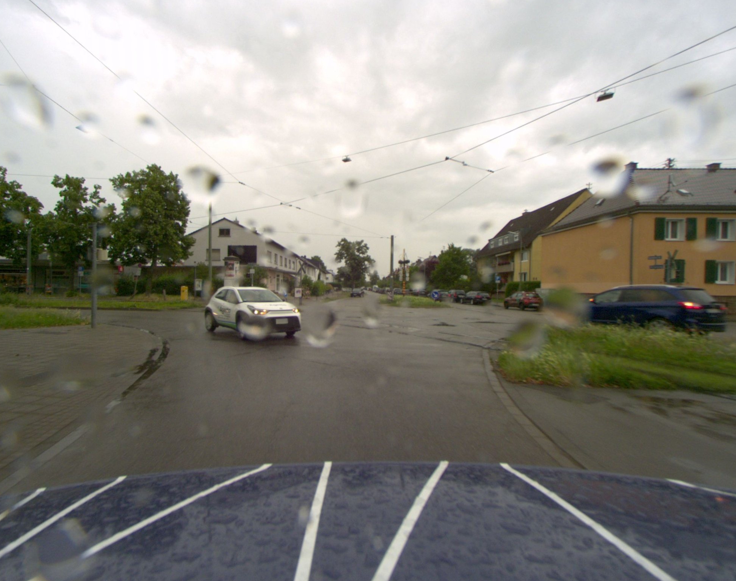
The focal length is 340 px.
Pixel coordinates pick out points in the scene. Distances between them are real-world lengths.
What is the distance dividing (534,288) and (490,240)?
2447cm

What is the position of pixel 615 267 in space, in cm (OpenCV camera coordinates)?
(1681, -158, 2598)

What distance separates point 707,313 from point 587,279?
1885 centimetres

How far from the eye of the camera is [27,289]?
29.5 metres

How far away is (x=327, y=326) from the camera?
1350 centimetres

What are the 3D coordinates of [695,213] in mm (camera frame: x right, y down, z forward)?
(20384, -4864, 24374)

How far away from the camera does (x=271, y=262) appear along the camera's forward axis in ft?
140

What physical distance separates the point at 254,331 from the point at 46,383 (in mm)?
4413

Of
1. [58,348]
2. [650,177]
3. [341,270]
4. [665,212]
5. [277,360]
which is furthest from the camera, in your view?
[341,270]

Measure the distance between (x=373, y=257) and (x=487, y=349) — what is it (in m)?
71.0

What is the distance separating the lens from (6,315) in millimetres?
11803

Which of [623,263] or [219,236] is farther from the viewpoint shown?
[219,236]

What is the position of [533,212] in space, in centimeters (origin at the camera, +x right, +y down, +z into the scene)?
(2402, -1154, 5444)

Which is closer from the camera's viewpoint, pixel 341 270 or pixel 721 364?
pixel 721 364

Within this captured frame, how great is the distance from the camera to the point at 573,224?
29.6 metres

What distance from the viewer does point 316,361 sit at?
23.9 ft

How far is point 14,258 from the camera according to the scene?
97.4 ft

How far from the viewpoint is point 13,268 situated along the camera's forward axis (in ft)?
116

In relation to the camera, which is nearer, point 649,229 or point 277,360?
point 277,360

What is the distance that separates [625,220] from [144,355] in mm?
28965

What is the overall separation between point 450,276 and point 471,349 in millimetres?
52899

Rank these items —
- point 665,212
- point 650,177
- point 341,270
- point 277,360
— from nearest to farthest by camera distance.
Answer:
point 277,360
point 665,212
point 650,177
point 341,270

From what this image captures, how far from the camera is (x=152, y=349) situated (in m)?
8.56
